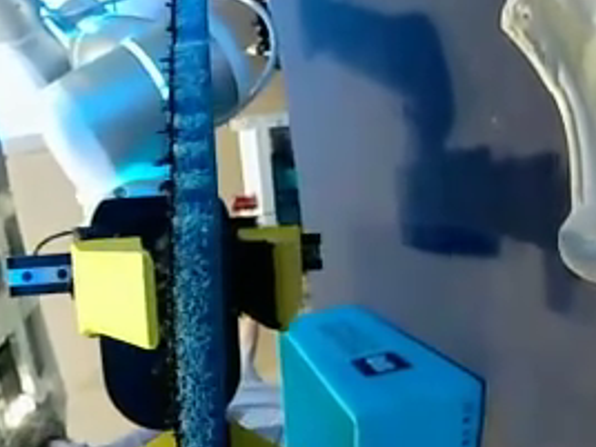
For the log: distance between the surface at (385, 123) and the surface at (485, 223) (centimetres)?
22.0 centimetres
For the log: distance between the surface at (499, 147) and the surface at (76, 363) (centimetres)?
269.2 centimetres
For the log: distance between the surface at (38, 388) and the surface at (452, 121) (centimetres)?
684.3 centimetres
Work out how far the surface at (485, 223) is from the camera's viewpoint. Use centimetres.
40.9 centimetres
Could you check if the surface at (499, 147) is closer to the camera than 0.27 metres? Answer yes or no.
No
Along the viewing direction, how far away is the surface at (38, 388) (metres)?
5.618 metres
